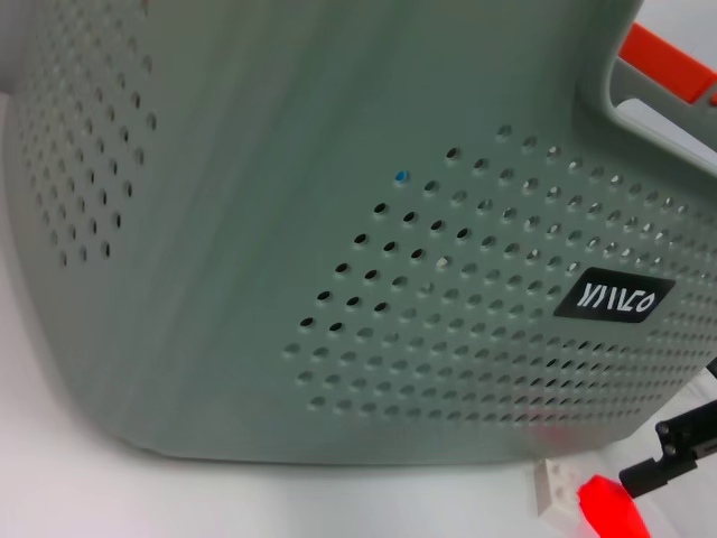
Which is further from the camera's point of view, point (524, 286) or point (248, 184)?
point (524, 286)

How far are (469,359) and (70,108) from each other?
0.500 ft

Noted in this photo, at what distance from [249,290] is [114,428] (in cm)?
6.8

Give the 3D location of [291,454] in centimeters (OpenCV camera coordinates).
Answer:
(-2.0, 6.1, 23.2)

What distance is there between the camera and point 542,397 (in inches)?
10.85

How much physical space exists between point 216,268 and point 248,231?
1.4 centimetres

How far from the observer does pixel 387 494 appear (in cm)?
26.2

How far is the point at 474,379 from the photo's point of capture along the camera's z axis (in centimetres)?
24.3

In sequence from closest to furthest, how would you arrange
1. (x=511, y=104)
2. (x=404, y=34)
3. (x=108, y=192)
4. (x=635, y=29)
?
(x=404, y=34), (x=511, y=104), (x=108, y=192), (x=635, y=29)

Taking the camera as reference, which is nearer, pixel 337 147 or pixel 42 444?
pixel 337 147

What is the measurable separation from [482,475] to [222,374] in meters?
0.16

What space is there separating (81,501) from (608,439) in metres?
0.27

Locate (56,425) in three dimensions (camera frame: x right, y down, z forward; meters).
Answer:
(-0.090, 0.047, 0.211)

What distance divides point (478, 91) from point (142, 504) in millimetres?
151

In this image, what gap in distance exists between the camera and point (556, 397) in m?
0.28

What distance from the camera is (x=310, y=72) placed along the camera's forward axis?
0.15 metres

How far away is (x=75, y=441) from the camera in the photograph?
210 millimetres

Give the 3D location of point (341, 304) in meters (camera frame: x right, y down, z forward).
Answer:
(-0.003, 0.009, 0.192)

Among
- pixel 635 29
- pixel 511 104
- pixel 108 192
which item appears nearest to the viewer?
pixel 511 104

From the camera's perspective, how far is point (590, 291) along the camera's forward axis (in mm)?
237

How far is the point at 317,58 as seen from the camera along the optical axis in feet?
0.47

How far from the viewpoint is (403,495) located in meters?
0.27
